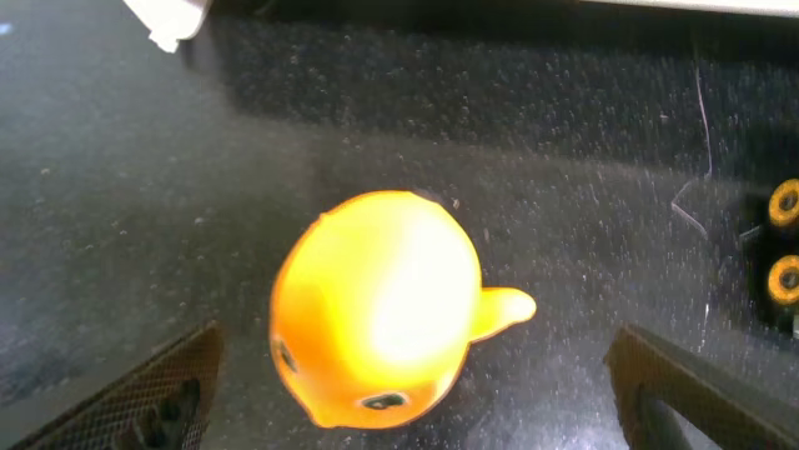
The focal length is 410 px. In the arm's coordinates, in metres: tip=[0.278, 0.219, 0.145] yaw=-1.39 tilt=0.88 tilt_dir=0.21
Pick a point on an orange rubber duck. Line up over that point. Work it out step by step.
Orange rubber duck: pixel (377, 308)
Going straight down, the gripper lands at: (392, 376)
Gap right in the picture ≈ -0.003 m
Gap up in the picture ≈ 0.015 m
Picture right, in the arm's axes = (cos(yaw), sin(yaw)) = (cos(-1.39), sin(-1.39)) = (0.180, -0.984)
Picture up, in the arm's axes = (-sin(yaw), cos(yaw)) = (0.984, 0.180)
Move = gap right · picture right + gap up · picture up = -0.003 · (0.180, -0.984) + 0.015 · (0.984, 0.180) = (0.014, 0.006) m
Target = tip + move = (0.278, 0.219) + (0.014, 0.006) = (0.292, 0.225) m
Length of the move = √(0.014² + 0.006²) = 0.015 m
Lined up before the move (within 0.02 m)? 0.015 < 0.02, so yes
